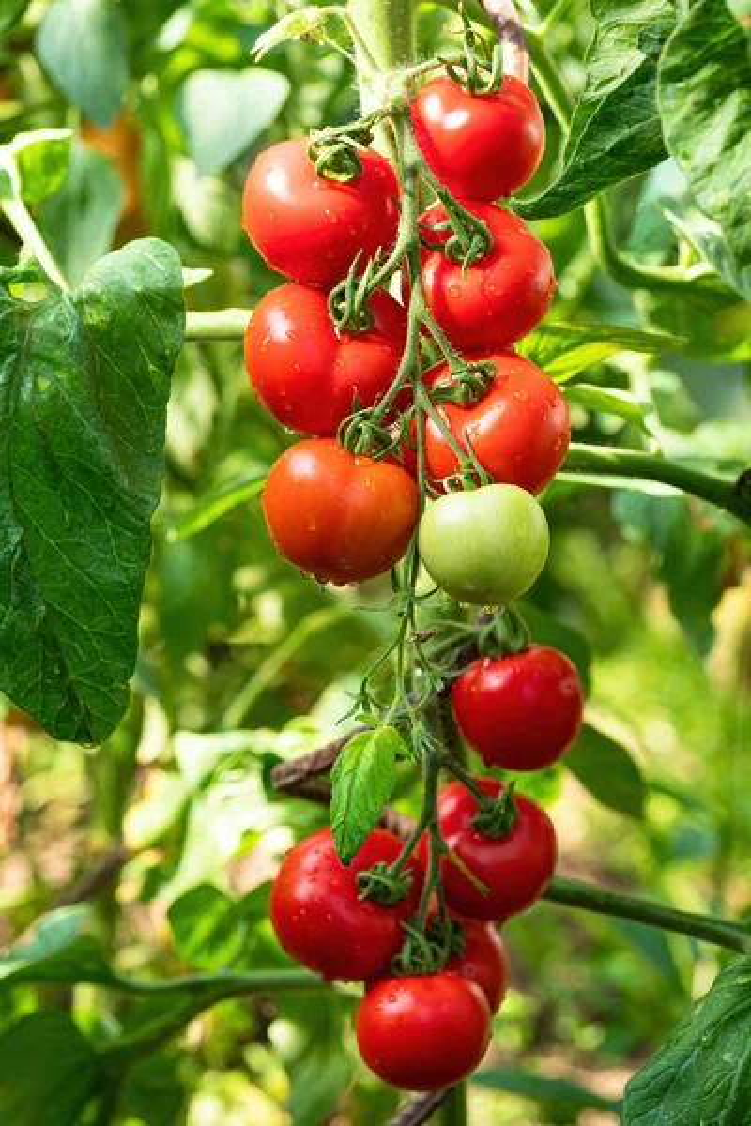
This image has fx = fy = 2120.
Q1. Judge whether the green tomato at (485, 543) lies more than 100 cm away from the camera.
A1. no

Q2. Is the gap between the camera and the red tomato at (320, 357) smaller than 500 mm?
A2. no

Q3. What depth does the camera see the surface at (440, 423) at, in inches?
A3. That's 27 in.

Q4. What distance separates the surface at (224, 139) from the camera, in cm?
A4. I'd estimate 104 cm.

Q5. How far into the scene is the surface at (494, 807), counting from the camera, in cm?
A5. I'd estimate 81 cm.

